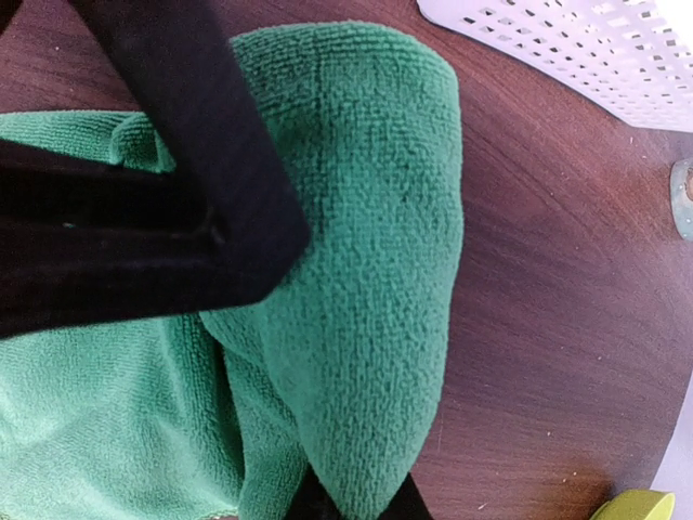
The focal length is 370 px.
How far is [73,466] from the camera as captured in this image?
80 mm

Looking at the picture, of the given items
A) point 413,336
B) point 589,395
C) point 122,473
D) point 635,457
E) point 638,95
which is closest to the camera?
point 413,336

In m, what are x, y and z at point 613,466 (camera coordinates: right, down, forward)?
(0.215, 0.171, 0.214)

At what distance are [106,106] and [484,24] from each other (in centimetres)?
15.5

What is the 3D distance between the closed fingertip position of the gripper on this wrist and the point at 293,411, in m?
0.037

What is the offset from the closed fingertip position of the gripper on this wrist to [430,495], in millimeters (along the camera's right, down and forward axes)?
(37, 62, 60)

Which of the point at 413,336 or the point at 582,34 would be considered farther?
the point at 582,34

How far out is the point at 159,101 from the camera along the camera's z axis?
0.092 feet

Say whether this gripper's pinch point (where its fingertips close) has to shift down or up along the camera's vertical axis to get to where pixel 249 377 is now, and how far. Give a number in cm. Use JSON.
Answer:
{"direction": "up", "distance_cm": 2.5}

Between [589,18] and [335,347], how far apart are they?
141 millimetres

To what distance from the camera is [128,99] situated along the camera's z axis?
0.108 meters

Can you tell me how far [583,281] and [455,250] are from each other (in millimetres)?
166

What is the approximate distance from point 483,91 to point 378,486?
0.558ft

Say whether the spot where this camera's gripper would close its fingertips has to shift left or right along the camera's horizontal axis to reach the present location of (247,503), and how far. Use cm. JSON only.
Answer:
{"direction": "left", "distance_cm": 3.1}

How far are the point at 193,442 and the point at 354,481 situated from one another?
5.9 centimetres

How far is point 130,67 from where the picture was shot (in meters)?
0.024

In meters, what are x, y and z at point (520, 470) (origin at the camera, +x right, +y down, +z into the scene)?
(0.097, 0.123, 0.172)

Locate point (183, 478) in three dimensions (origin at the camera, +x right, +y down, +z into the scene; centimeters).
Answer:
(-5.4, 7.1, 9.5)

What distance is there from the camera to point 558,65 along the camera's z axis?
0.488 feet

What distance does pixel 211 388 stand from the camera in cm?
9.2

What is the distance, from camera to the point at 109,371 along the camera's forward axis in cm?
9.3

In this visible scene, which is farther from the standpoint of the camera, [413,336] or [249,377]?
[249,377]

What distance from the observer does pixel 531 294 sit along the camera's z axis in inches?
6.65

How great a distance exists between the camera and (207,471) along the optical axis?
0.093 m

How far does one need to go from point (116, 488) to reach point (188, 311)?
0.093m

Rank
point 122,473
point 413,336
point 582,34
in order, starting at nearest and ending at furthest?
point 413,336
point 122,473
point 582,34

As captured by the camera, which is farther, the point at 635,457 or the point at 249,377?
the point at 635,457
